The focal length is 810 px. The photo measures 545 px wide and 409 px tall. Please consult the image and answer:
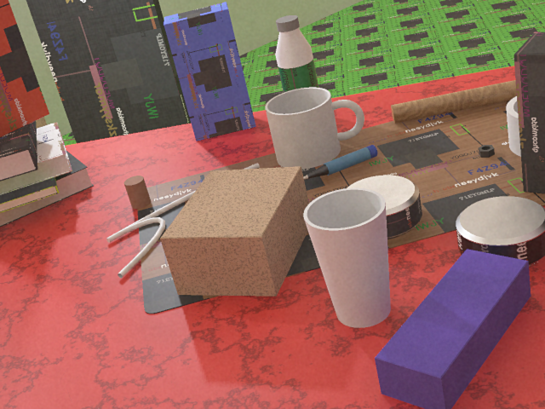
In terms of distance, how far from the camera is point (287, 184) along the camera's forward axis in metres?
0.837

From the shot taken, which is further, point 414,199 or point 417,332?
point 414,199

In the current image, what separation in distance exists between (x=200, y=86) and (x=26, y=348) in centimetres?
48.0

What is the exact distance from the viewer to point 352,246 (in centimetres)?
67.2

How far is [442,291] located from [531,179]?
0.234 m

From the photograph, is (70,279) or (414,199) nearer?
(414,199)

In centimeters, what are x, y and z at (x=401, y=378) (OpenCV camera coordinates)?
(9.8, 13.2, 61.9)

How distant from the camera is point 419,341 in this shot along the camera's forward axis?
2.073 feet

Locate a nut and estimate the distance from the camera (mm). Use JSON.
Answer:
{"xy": [486, 151], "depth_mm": 942}

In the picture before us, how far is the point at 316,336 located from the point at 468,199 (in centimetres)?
25.7

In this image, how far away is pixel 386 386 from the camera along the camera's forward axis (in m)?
0.635

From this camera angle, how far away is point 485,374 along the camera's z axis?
0.640 meters

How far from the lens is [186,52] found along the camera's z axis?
1.113 m

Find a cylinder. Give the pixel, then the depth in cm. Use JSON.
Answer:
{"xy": [137, 192], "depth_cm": 100.8}

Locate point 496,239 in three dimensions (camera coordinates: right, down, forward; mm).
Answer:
(201, 32, 738)

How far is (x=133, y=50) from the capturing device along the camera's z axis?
205.7cm

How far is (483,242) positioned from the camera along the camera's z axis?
743 mm

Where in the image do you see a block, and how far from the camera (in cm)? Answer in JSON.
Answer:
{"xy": [453, 331], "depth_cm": 63.4}

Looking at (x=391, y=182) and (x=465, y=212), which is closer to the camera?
(x=465, y=212)

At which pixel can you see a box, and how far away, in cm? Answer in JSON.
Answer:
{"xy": [209, 71], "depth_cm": 112.9}

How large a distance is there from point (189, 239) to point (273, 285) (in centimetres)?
9.3
